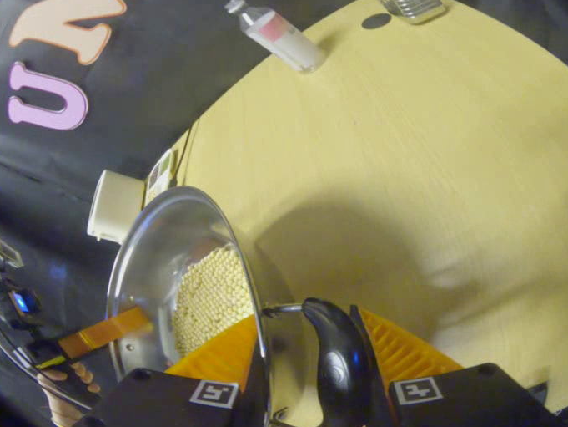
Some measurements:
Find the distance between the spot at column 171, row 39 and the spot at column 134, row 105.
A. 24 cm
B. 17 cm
A

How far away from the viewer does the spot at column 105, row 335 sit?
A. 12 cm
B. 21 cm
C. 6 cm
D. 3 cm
B

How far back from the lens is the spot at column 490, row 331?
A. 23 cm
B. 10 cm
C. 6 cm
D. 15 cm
D

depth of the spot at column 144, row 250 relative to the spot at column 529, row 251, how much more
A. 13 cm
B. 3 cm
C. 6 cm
A

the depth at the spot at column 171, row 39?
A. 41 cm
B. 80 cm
A

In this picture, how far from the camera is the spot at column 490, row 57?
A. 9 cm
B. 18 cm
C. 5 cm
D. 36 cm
B

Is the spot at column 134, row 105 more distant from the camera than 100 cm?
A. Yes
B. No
B

